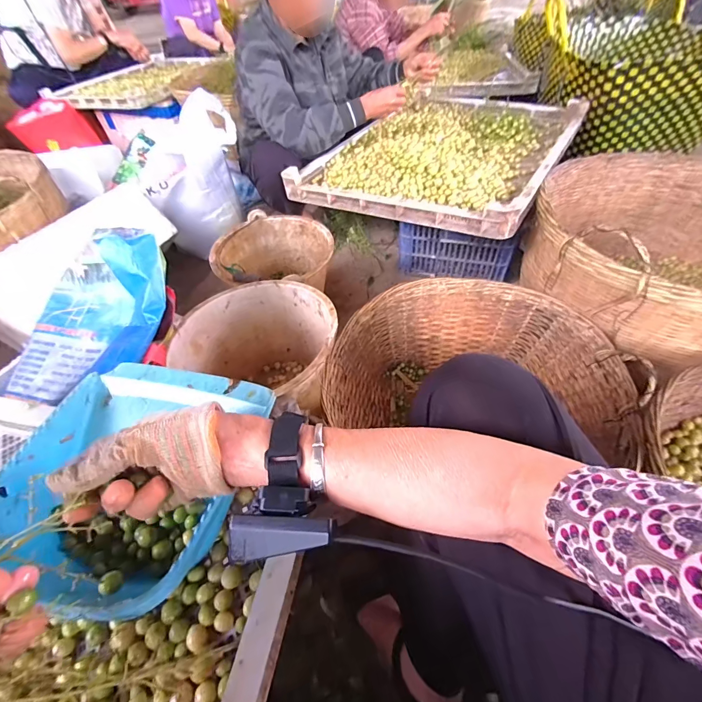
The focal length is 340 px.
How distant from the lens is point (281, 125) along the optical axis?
89.1 cm

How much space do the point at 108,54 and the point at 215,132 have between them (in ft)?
4.694

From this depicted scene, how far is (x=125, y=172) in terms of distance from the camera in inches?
47.97

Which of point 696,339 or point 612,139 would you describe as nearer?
point 696,339

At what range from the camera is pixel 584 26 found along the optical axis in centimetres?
132.0

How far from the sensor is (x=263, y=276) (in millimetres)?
1048

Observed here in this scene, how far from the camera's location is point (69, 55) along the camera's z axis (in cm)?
162.9

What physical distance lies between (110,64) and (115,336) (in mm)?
2101

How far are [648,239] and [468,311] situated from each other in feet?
2.021

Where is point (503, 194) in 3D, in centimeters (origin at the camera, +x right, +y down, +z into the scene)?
(34.4, -35.4, 77.4)

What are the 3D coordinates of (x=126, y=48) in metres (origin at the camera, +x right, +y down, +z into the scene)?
(-1.115, -1.505, 1.707)

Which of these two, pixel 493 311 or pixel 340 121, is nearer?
pixel 493 311

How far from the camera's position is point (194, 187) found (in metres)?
1.018

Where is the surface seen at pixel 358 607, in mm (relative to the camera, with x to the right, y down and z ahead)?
(11, 381, 508)

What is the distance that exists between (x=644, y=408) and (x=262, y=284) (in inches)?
28.10

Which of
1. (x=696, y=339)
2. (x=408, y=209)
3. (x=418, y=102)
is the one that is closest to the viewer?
(x=696, y=339)

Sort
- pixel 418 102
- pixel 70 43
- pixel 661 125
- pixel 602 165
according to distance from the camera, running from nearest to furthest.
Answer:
pixel 602 165 → pixel 661 125 → pixel 418 102 → pixel 70 43

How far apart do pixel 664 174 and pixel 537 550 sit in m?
1.095

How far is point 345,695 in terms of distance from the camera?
0.467 m

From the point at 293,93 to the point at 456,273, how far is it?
0.665 m

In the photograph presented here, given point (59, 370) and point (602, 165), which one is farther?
point (602, 165)

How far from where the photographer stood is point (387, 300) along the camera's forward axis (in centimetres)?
74.8

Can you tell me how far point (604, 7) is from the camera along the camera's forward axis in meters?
1.414
